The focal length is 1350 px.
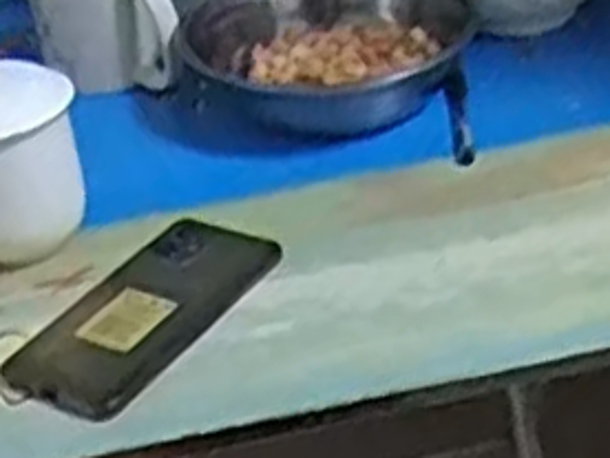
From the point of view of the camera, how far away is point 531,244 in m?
0.759

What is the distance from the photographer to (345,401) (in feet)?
2.184

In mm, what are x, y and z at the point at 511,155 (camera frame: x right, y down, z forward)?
(130, -46, 846)

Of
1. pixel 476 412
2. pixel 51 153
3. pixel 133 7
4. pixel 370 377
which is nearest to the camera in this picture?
pixel 370 377

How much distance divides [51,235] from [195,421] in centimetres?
17.9

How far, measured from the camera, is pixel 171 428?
654 millimetres

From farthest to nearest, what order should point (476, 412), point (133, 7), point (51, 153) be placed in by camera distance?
point (476, 412), point (133, 7), point (51, 153)

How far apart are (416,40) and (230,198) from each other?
0.187 m

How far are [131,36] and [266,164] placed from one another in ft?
0.453

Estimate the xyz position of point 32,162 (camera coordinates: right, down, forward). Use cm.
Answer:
(-14.9, -3.6, 74.1)

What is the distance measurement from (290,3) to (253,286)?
27.8 cm

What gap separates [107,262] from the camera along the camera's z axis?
764 mm

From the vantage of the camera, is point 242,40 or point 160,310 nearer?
point 160,310

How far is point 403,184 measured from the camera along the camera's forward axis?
83.5 centimetres

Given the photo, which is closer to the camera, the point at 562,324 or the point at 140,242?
the point at 562,324

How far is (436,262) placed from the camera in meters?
0.751

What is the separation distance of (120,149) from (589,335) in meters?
0.357

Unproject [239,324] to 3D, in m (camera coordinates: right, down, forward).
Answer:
(-0.034, 0.050, 0.712)

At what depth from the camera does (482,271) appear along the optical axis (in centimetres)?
74.1

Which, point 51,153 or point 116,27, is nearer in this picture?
point 51,153

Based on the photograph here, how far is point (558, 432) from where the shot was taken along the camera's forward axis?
3.531 ft

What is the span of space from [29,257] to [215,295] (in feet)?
0.404

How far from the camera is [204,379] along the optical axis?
678mm
